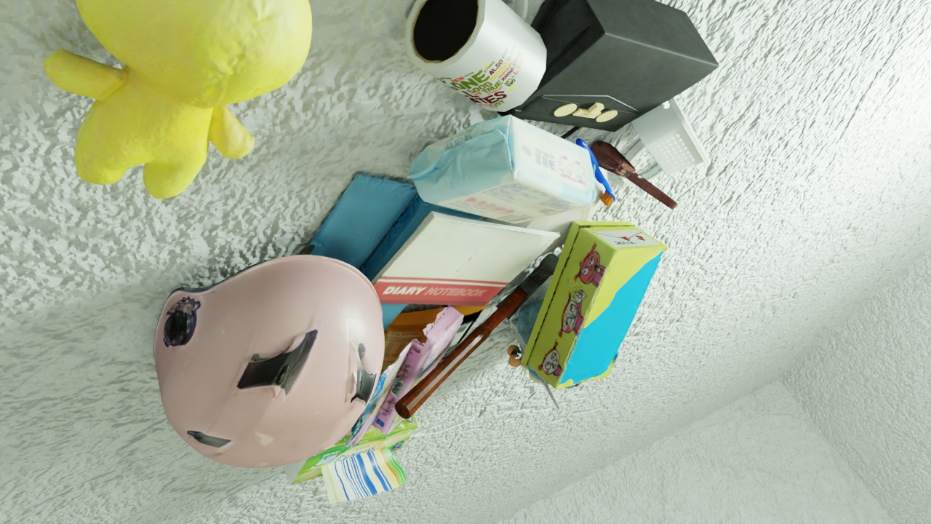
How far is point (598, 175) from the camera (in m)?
0.769
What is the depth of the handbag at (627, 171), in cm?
76.4
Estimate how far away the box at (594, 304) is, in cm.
90.0
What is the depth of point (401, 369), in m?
0.854
